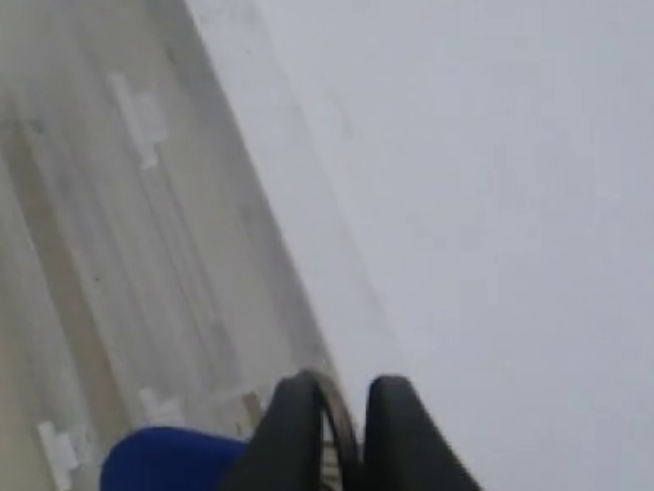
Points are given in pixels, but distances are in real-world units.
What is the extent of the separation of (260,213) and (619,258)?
11.4cm

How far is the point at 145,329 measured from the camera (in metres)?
0.39

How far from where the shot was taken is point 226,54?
0.20 metres

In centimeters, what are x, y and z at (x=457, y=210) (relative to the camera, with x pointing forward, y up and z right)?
(22.2, 1.0, 3.5)

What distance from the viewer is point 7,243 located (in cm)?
39.2

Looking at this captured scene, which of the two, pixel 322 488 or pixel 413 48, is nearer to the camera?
pixel 322 488

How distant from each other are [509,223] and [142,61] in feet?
0.42

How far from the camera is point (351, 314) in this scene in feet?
0.65

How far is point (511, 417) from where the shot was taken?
212mm

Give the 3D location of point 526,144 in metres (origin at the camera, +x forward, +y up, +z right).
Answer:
(0.242, 0.030, 0.059)

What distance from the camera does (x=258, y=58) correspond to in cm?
20.4

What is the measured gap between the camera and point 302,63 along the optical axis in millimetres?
209

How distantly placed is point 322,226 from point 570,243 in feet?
0.27

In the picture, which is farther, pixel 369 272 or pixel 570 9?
pixel 570 9

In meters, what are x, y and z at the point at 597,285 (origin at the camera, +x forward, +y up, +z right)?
(0.240, -0.012, 0.079)

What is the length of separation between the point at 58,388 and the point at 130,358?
0.115 feet

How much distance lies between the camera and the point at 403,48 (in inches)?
8.95

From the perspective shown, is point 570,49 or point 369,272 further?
point 570,49

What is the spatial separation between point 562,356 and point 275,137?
99 mm

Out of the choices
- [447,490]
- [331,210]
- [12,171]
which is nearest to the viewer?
[447,490]

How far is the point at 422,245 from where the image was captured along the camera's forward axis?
21.3cm

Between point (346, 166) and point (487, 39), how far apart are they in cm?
7.1

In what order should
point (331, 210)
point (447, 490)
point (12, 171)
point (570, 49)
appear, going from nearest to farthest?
1. point (447, 490)
2. point (331, 210)
3. point (570, 49)
4. point (12, 171)
